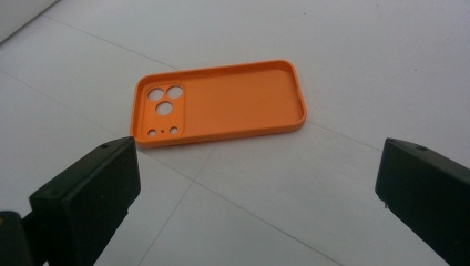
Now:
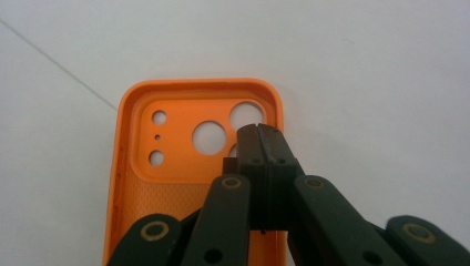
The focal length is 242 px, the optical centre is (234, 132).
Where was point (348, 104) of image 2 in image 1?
[298, 55]
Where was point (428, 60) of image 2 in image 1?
[330, 35]
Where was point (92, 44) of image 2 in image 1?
[170, 49]
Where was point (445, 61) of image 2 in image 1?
[338, 35]
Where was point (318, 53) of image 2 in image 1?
[281, 39]
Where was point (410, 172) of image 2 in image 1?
[330, 76]
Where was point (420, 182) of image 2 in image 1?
[335, 79]
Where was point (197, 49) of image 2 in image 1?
[223, 44]
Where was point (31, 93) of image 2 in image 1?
[141, 72]
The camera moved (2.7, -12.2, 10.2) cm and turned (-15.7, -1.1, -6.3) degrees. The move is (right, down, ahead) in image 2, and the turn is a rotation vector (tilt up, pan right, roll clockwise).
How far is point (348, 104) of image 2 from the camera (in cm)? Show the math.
In image 1: (298, 55)
Lens distortion: small
With the camera's turn undone = (298, 55) rotated by (15.7, 1.1, 6.3) degrees = (325, -18)
Disparity in y = -18 - 104 = -122 px
Pixels from centre = -18 - 132 = -150 px
Depth = (focal length × move down - pixels from centre × move ahead) / disparity = (242 × (-12.2) - (-150) × 10.2) / (-122) = (-2952.4 - (-1530)) / (-122) = -1422.4 / (-122) = 11.7 cm
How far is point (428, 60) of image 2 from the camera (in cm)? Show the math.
In image 1: (330, 35)
Lens distortion: small
With the camera's turn undone = (330, 35) rotated by (15.7, 1.1, 6.3) degrees = (368, -41)
Disparity in y = -41 - 60 = -101 px
Pixels from centre = -41 - 132 = -173 px
Depth = (focal length × move down - pixels from centre × move ahead) / disparity = (242 × (-12.2) - (-173) × 10.2) / (-101) = (-2952.4 - (-1764.6)) / (-101) = -1187.8 / (-101) = 11.8 cm
